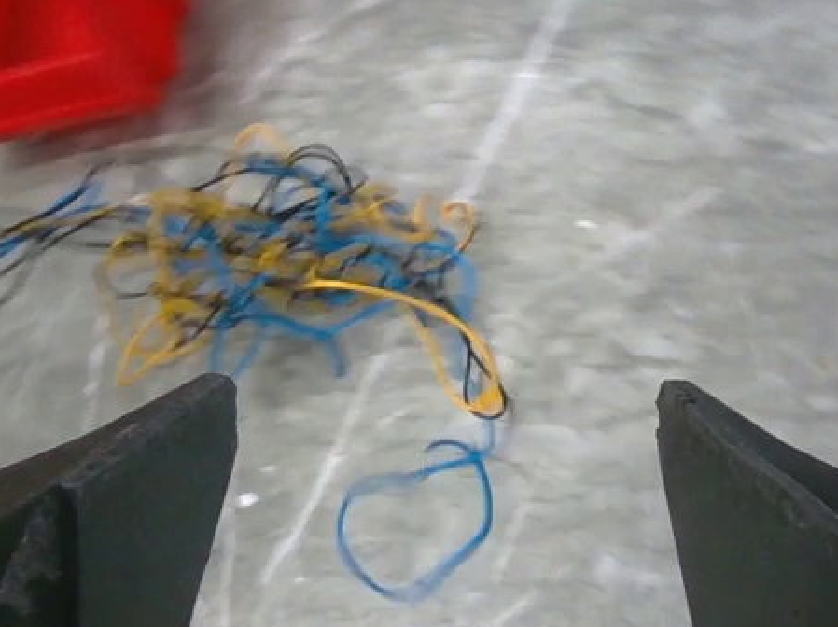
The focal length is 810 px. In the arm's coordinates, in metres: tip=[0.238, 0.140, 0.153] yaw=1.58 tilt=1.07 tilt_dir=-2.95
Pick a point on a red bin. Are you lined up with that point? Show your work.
Red bin: at (6, 2)
Spot straight below the gripper: (591, 414)
Error right in the image ≈ -0.286 m
Error up in the image ≈ 0.205 m
Image right, in the arm's axes = (cos(yaw), sin(yaw)) = (cos(1.58), sin(1.58)) = (-0.009, 1.000)
Image up, in the arm's axes = (-sin(yaw), cos(yaw)) = (-1.000, -0.009)
Move = error right · image right + error up · image up = -0.286 · (-0.009, 1.000) + 0.205 · (-1.000, -0.009) = (-0.202, -0.288) m
Goal = tip + move = (0.238, 0.140) + (-0.202, -0.288) = (0.036, -0.148) m
Length of the move = √((-0.202)² + (-0.288)²) = 0.352 m
Lined up (within 0.02 m)? 0.352 ≥ 0.02, so no
